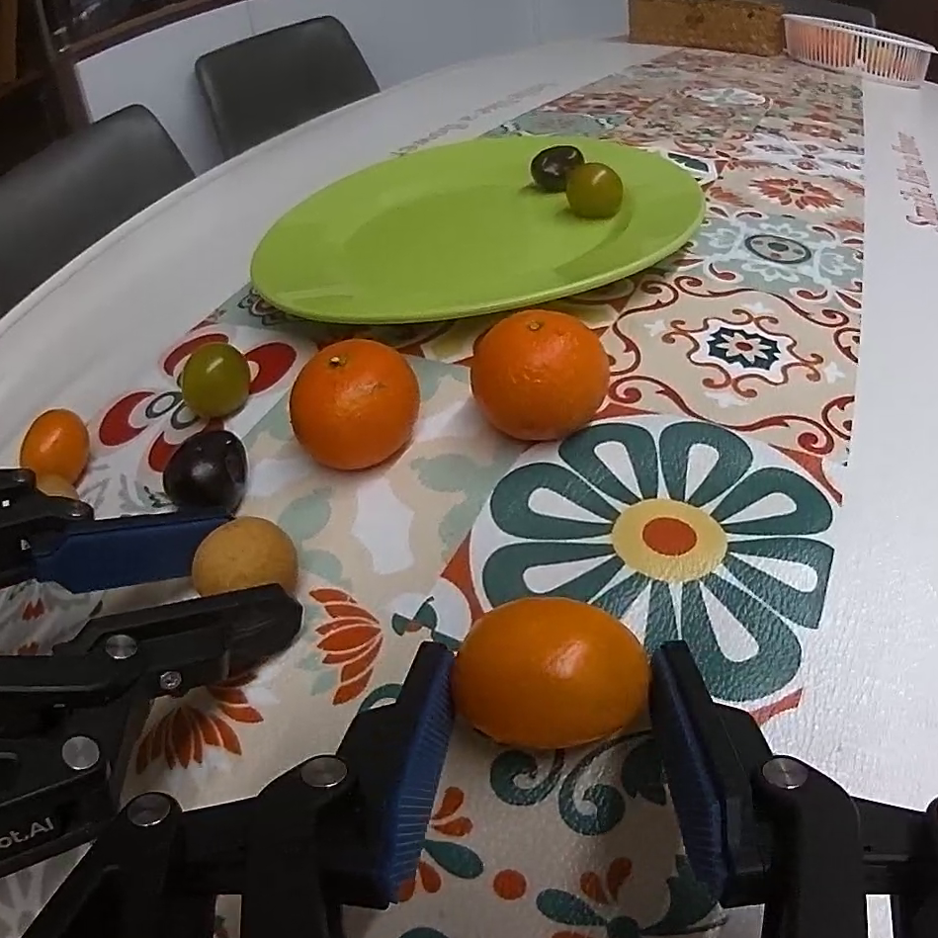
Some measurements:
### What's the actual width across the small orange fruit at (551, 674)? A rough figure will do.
4 cm

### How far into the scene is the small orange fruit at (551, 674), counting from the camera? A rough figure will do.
11 cm

